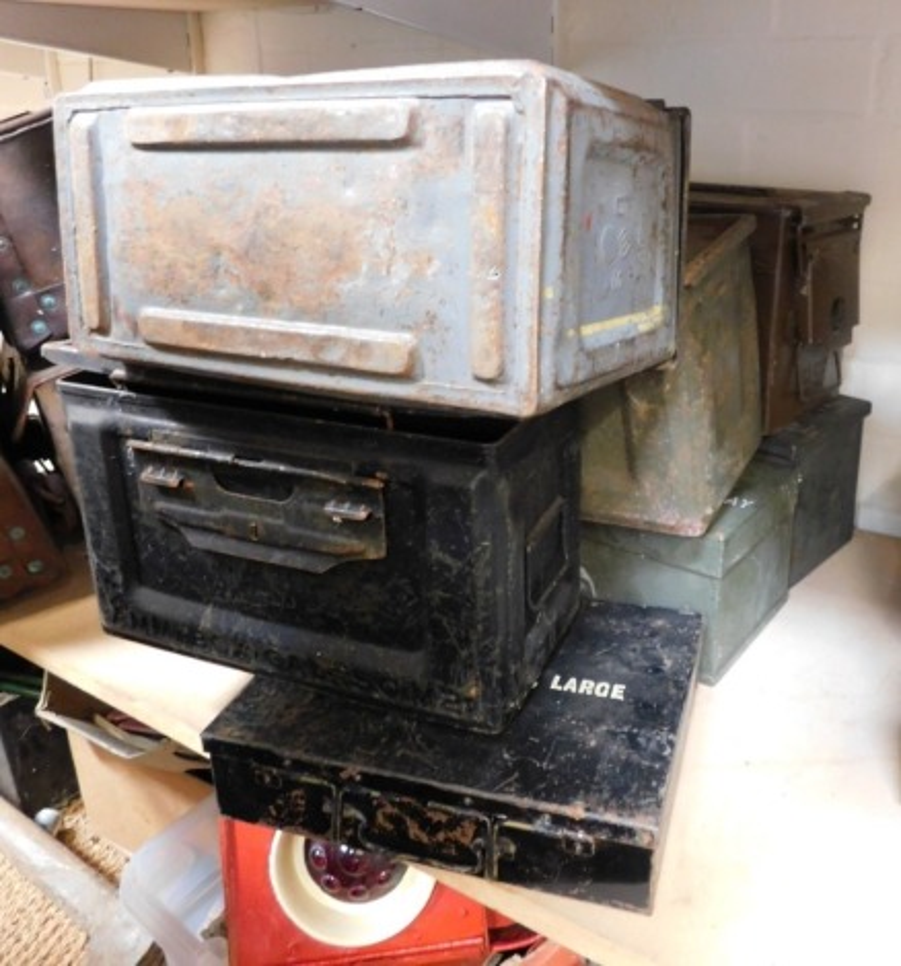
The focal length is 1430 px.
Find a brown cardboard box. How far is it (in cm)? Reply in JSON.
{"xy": [122, 769], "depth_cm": 132.9}
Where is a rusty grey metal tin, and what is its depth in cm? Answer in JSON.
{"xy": [377, 229], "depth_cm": 79.1}
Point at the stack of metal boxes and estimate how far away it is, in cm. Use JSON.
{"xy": [383, 444], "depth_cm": 87.8}
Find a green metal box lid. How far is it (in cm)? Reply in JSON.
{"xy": [727, 527], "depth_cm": 102.6}
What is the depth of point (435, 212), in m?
0.78
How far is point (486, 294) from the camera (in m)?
0.77
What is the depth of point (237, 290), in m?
0.84
